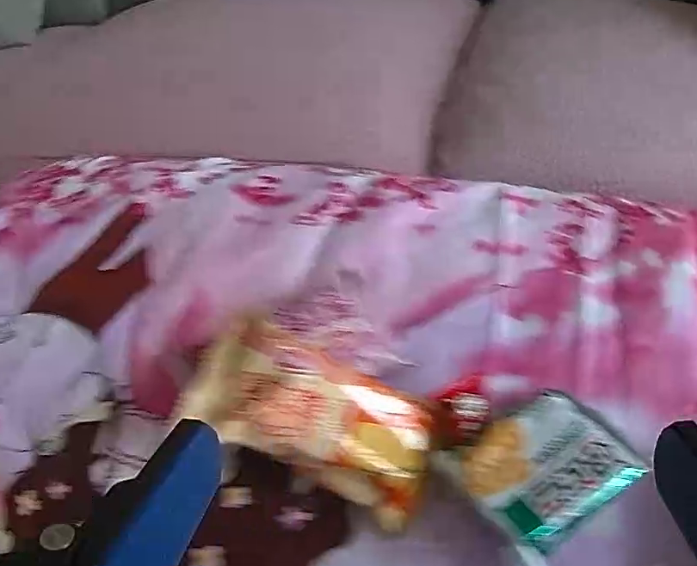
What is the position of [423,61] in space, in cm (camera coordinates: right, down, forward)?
(7.9, -24.9, 55.4)

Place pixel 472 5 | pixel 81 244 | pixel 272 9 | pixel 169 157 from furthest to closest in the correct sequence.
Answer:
1. pixel 472 5
2. pixel 272 9
3. pixel 169 157
4. pixel 81 244

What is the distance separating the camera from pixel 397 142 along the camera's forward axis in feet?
1.443

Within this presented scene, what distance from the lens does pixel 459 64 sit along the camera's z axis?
1.881 ft

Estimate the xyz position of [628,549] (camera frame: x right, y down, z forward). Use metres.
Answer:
(0.108, 0.109, 0.171)

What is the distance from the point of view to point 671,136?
1.163 ft

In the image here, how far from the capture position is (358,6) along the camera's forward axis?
0.652m

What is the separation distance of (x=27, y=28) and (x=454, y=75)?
0.944 m

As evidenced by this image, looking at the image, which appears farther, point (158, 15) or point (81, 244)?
point (158, 15)

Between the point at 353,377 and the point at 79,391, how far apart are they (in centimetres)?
15.9

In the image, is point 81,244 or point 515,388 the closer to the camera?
point 515,388

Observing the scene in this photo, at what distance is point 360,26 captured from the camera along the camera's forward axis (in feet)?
1.972

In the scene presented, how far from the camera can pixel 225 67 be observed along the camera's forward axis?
548 millimetres

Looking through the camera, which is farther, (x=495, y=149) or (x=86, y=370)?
(x=495, y=149)

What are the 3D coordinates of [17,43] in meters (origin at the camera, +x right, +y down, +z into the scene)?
(-0.735, -0.497, 0.889)

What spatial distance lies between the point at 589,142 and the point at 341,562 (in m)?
0.341

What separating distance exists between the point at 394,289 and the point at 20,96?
26.76 inches

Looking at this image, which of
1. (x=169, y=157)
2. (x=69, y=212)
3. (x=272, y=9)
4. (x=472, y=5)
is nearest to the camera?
(x=69, y=212)

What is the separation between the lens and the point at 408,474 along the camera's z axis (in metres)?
0.197

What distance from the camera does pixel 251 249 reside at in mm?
314

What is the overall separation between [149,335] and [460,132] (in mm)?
303

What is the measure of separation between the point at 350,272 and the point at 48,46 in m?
0.901

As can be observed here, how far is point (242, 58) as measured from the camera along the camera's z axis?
560 mm
